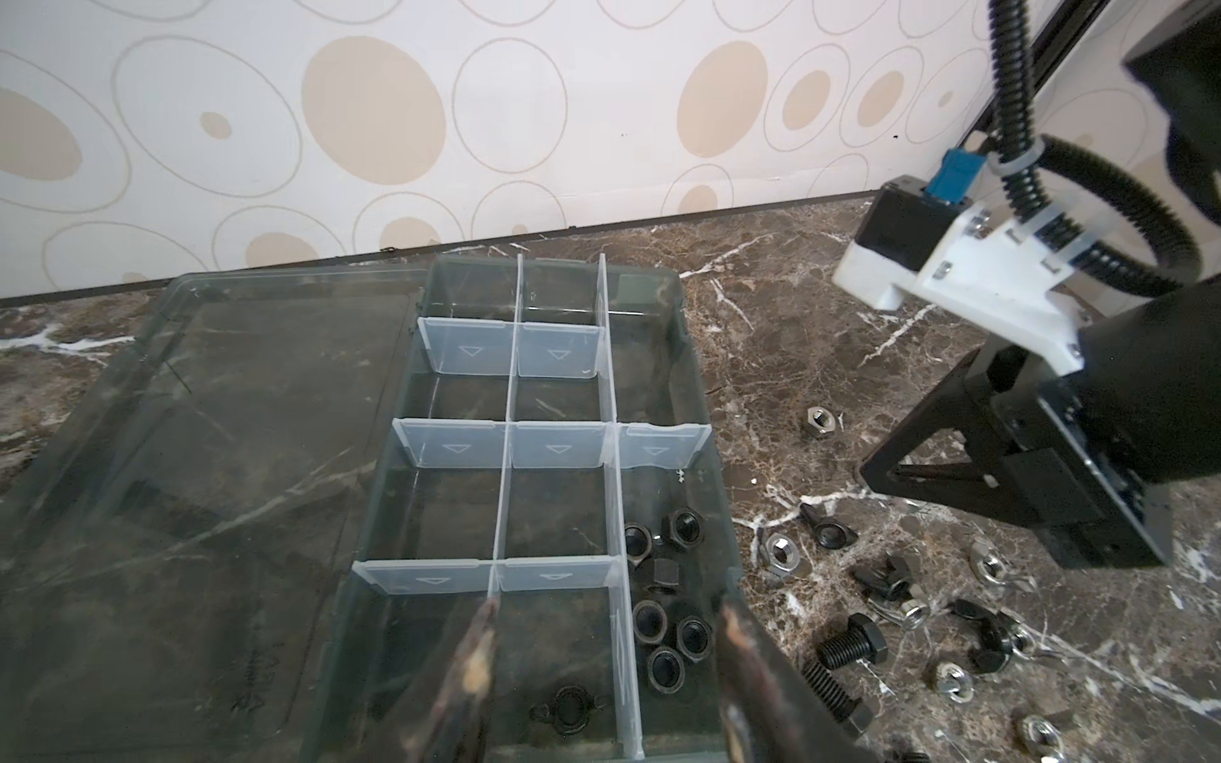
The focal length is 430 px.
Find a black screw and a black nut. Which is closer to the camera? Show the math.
Black screw: at (862, 642), depth ≈ 24.1 cm
Black nut: at (684, 522), depth ≈ 27.4 cm
Comparison: 24.1 < 27.4
Answer: black screw
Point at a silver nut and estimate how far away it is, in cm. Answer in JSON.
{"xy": [951, 679], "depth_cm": 24.5}
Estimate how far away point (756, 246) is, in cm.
47.7
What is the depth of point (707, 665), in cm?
23.8
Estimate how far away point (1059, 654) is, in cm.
26.6
